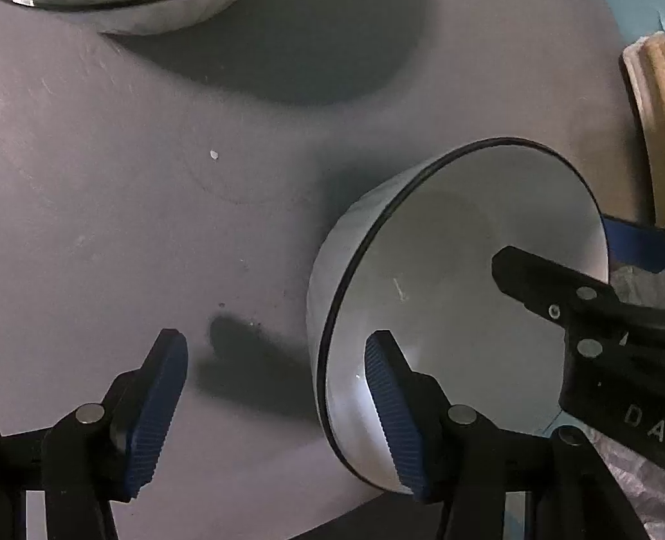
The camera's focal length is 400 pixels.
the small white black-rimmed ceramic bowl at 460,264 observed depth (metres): 0.146
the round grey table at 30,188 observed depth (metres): 0.099
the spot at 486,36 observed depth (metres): 0.137
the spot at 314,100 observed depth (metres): 0.122
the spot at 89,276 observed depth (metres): 0.112
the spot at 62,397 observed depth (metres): 0.117
